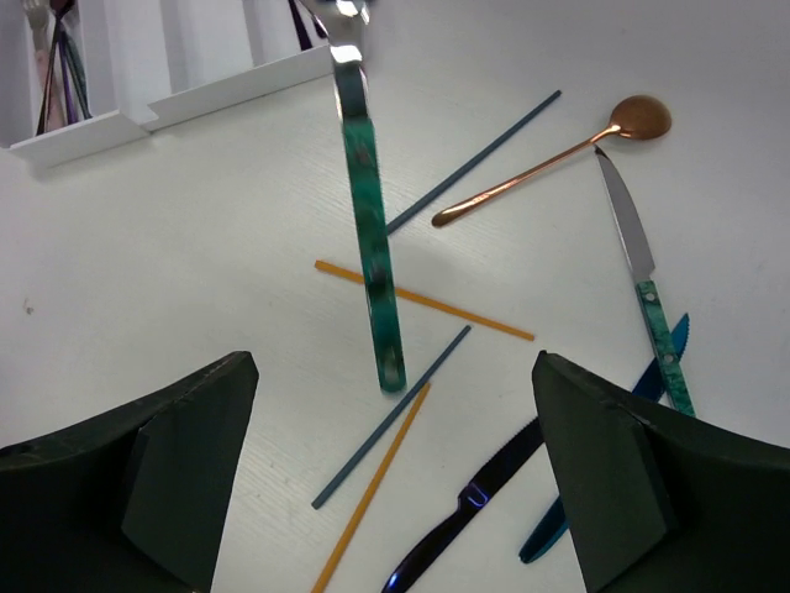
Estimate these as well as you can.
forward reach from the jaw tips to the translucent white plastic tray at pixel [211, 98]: 33.9 cm.
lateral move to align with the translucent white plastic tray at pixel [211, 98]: Left: 16.5 cm.
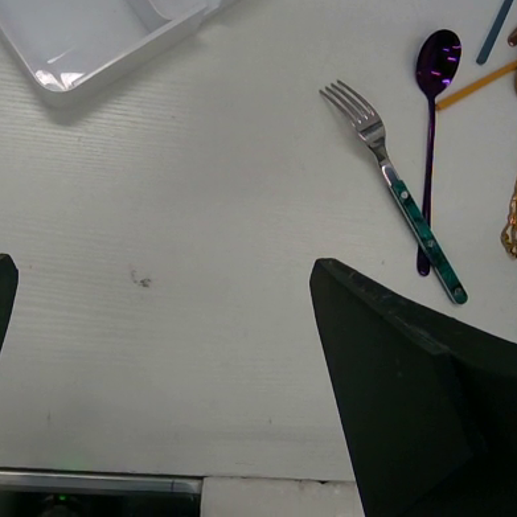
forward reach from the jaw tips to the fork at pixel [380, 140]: 22.4 cm.
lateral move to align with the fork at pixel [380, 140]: Right: 16.3 cm.
